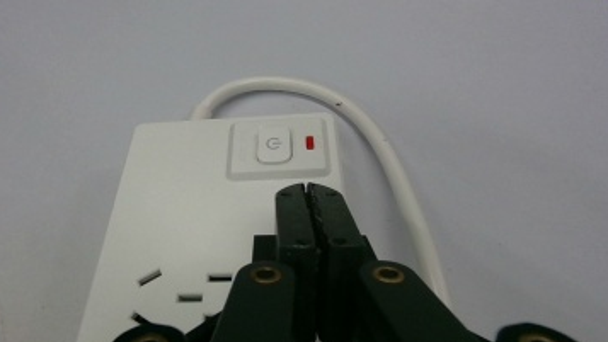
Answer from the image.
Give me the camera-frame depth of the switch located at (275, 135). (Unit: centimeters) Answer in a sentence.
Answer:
The switch located at (275, 135) has a depth from the camera of 14.5 centimeters.
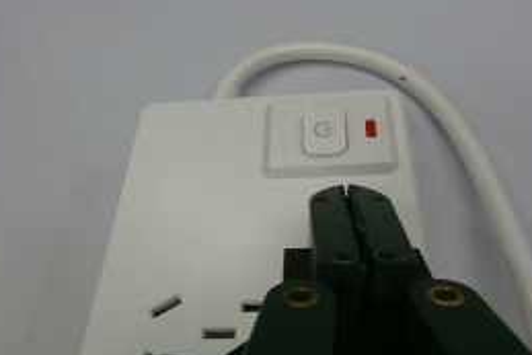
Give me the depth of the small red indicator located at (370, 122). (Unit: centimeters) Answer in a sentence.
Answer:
The small red indicator located at (370, 122) has a depth from the camera of 13.3 centimeters.
